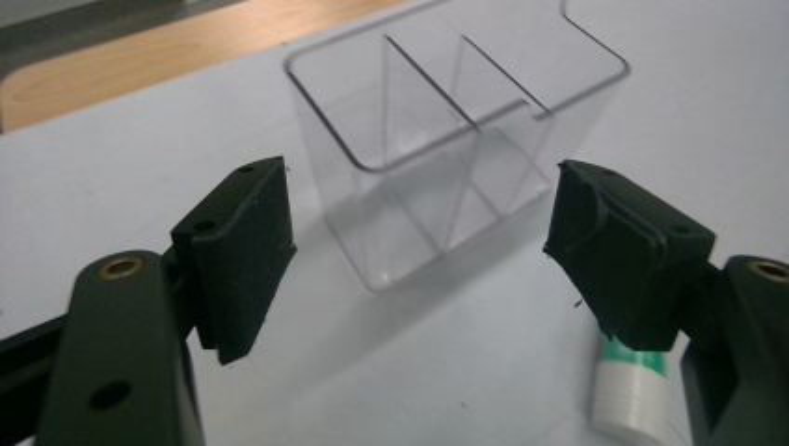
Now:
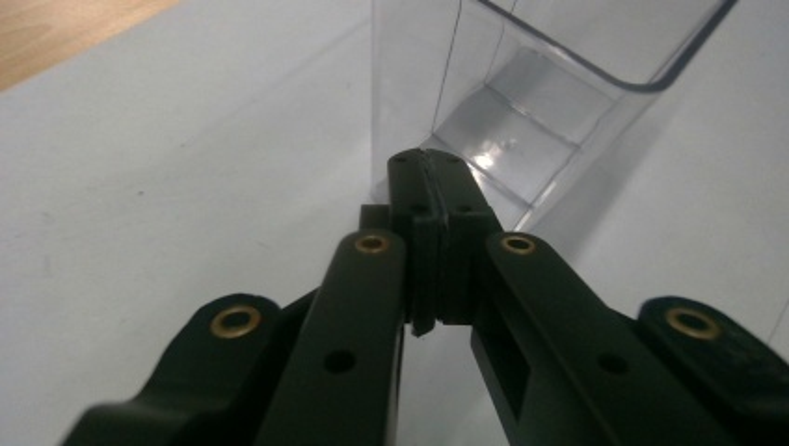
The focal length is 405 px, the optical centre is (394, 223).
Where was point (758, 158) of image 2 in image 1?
out of view
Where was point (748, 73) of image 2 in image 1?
out of view
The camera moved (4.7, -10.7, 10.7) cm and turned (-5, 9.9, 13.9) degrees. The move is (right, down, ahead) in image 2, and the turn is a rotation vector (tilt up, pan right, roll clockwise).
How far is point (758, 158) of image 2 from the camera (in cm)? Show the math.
In image 1: out of view, so can't triangulate
Depth ≈ 18.6 cm
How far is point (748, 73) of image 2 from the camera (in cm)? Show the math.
In image 1: out of view, so can't triangulate
Depth ≈ 21.1 cm
